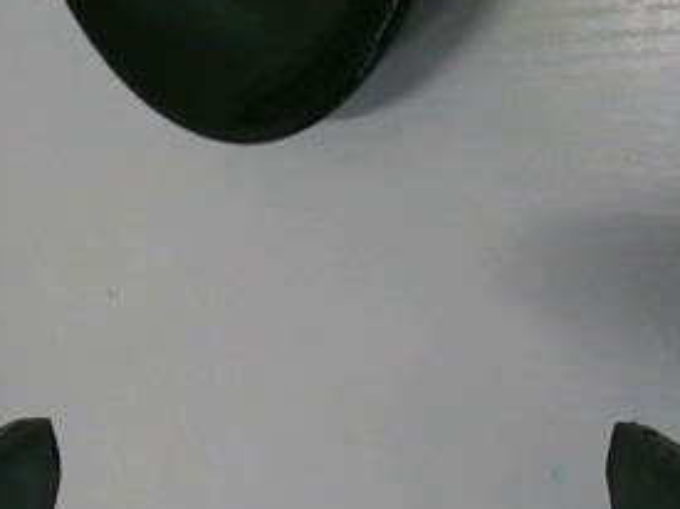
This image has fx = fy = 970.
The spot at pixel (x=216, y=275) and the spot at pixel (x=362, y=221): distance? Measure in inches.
2.8 inches
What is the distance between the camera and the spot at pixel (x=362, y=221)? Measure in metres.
0.217 metres
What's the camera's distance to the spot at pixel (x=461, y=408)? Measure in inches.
8.3 inches
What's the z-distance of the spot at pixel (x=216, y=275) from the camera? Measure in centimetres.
27.4 centimetres
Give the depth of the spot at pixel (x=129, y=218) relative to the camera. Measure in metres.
0.304 metres
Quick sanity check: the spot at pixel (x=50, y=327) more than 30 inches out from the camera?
nope
